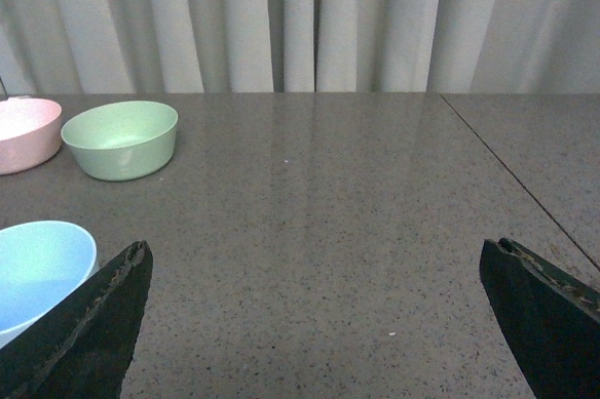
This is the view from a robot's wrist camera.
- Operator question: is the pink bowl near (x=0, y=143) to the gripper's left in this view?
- yes
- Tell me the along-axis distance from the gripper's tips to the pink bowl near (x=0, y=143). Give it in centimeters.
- 27.4cm
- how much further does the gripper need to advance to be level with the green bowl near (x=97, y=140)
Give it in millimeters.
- 334mm
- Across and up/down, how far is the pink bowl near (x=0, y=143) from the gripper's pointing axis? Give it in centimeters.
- 27.5cm left, 11.7cm down
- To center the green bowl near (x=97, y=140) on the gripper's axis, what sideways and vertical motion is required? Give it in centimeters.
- 20.7cm left, 14.4cm down
